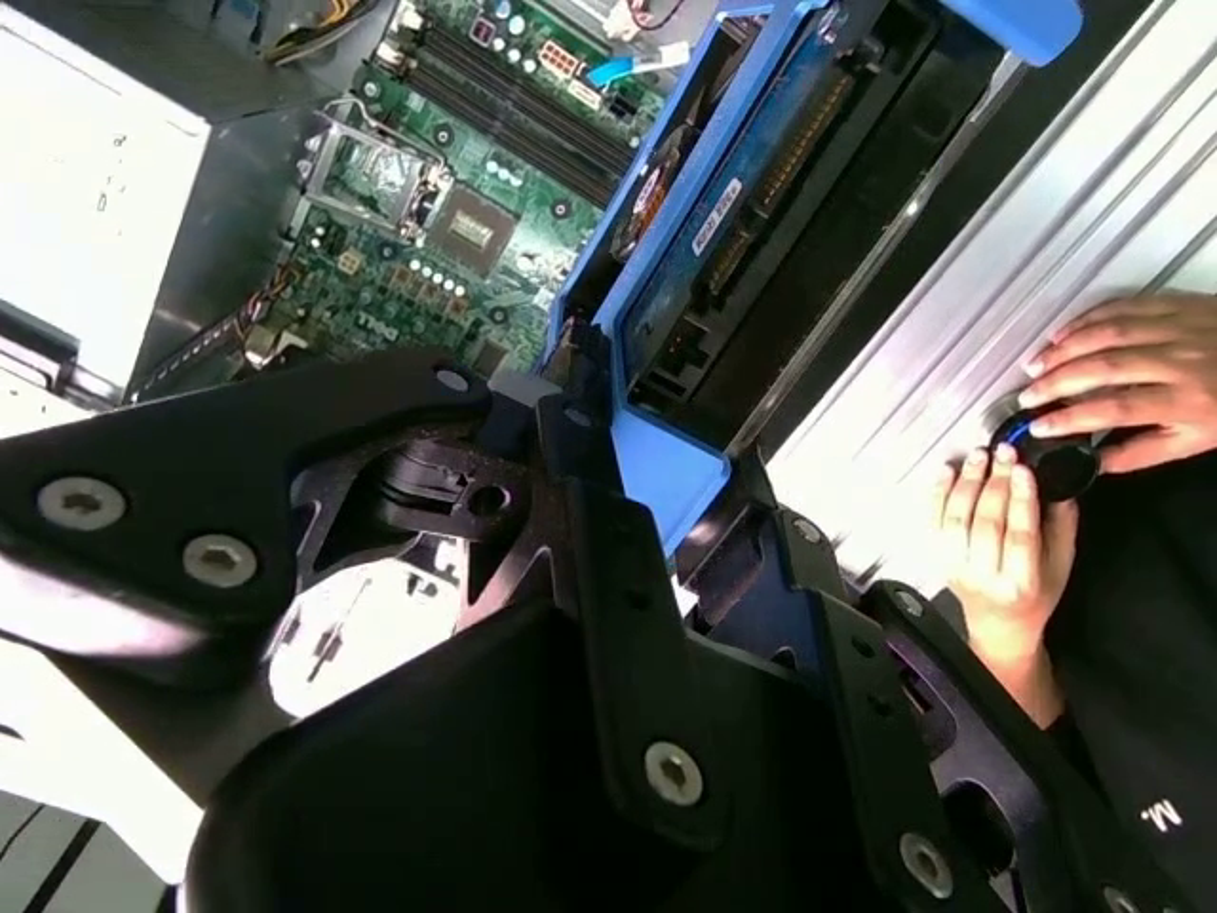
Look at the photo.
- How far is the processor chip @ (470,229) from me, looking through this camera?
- About 434 millimetres.
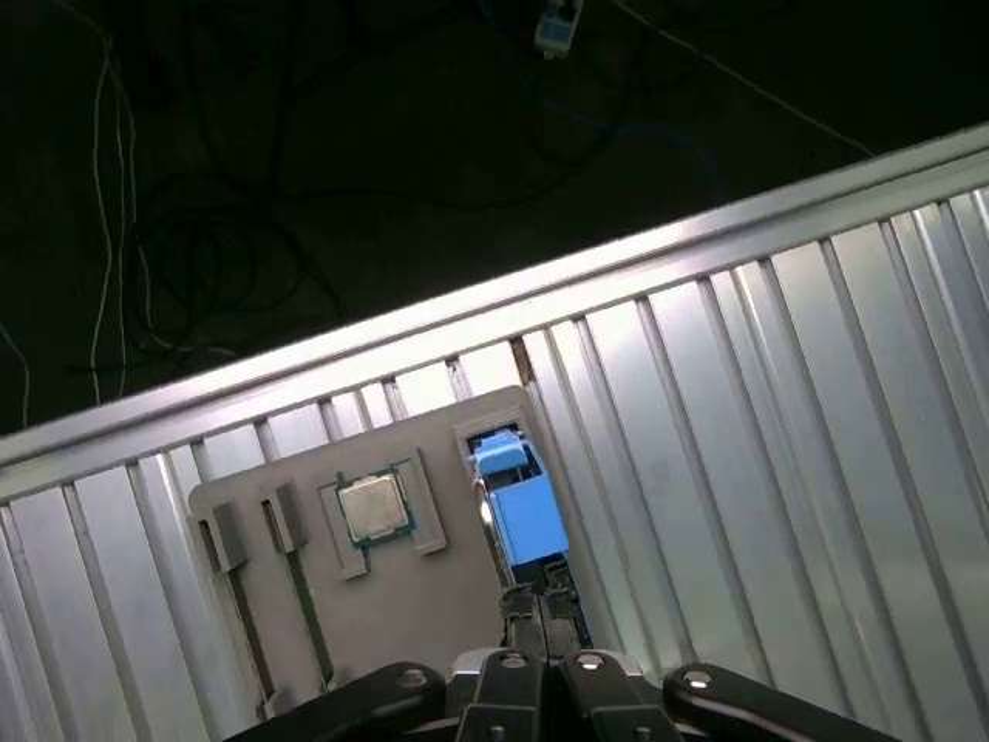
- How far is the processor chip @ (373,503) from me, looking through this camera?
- About 341 millimetres.
